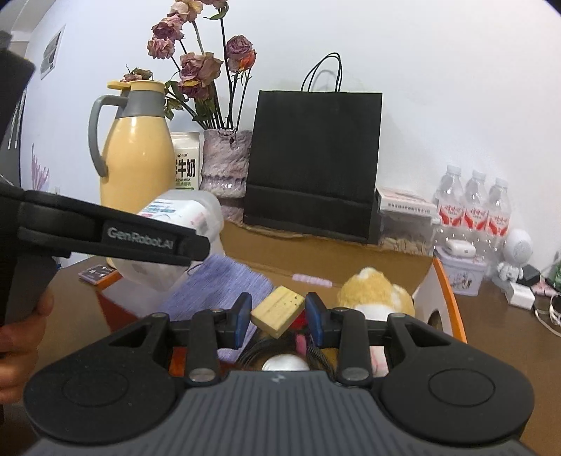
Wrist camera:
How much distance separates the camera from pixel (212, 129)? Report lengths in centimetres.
50.0 centimetres.
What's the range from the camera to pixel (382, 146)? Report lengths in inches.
19.9 inches.
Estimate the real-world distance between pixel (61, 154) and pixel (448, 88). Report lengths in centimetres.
166.7 centimetres.
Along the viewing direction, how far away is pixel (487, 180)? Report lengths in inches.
16.7 inches.
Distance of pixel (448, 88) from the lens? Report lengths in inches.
16.1 inches.
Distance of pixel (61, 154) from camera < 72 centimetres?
No.
